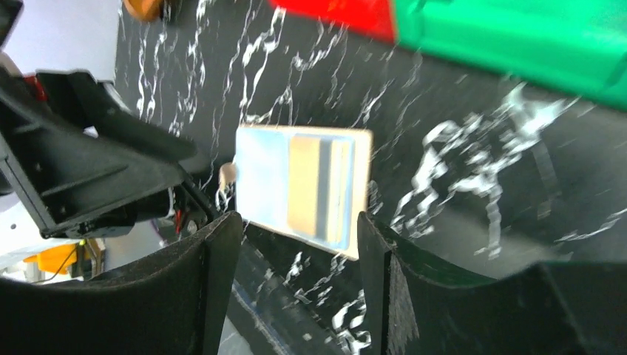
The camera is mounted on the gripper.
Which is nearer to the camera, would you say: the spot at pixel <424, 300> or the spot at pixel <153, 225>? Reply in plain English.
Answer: The closer one is the spot at pixel <424, 300>.
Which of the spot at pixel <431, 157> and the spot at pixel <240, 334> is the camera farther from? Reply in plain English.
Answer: The spot at pixel <240, 334> sits farther back.
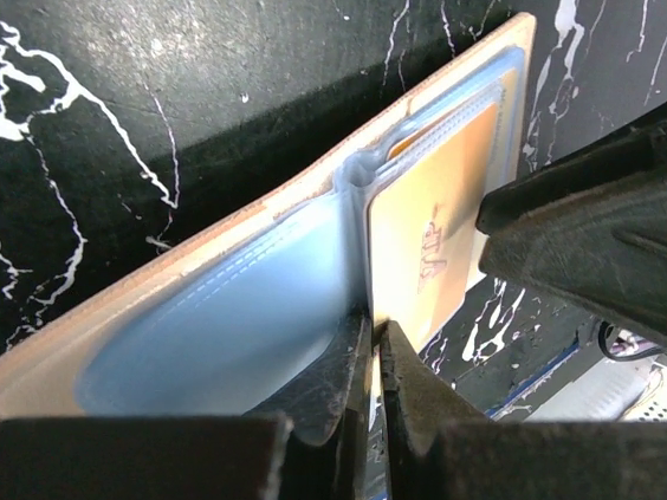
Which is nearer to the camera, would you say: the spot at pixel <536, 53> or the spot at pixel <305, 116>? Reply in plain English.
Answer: The closer one is the spot at pixel <305, 116>.
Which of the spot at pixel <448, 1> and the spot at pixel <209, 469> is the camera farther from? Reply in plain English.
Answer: The spot at pixel <448, 1> sits farther back.
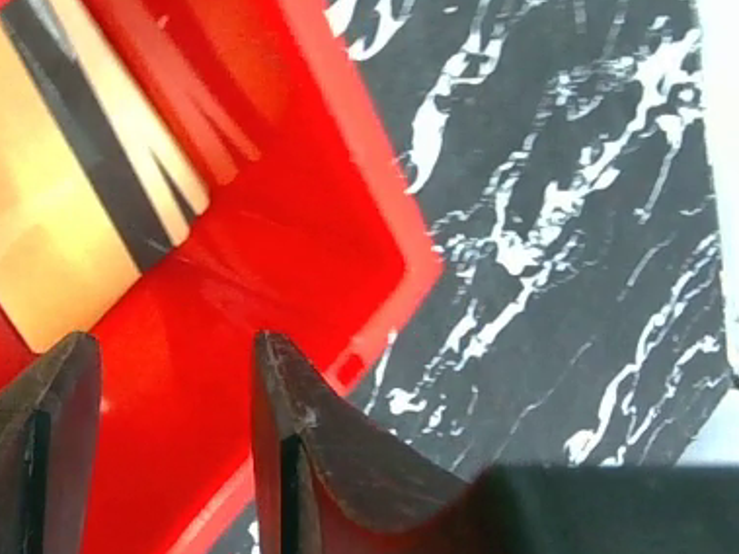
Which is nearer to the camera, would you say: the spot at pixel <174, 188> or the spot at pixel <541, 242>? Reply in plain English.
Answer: The closer one is the spot at pixel <174, 188>.
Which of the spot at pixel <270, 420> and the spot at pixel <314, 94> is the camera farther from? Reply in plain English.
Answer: The spot at pixel <314, 94> sits farther back.
